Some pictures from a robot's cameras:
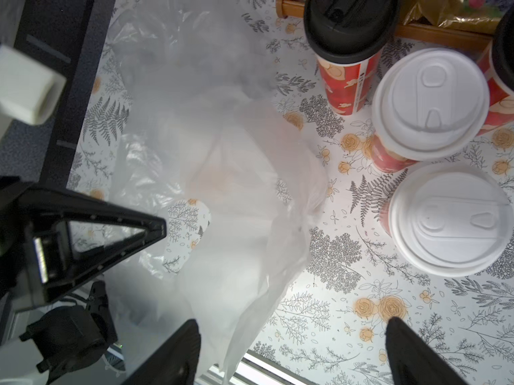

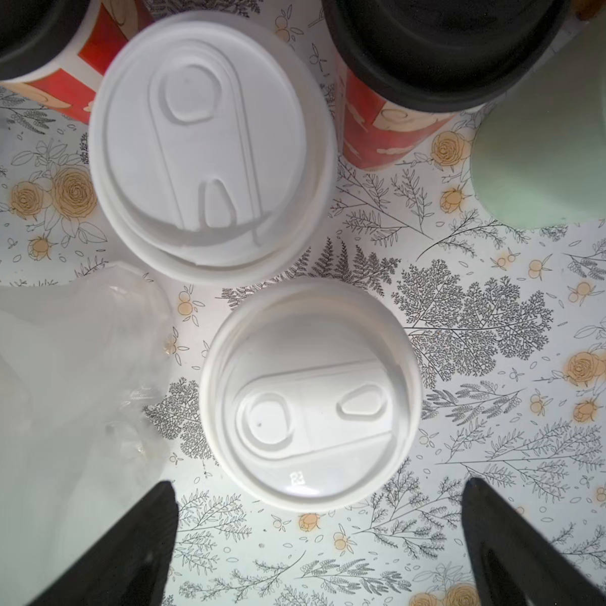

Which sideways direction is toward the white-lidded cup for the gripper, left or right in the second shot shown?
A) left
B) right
A)
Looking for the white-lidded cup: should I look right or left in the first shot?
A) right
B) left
A)
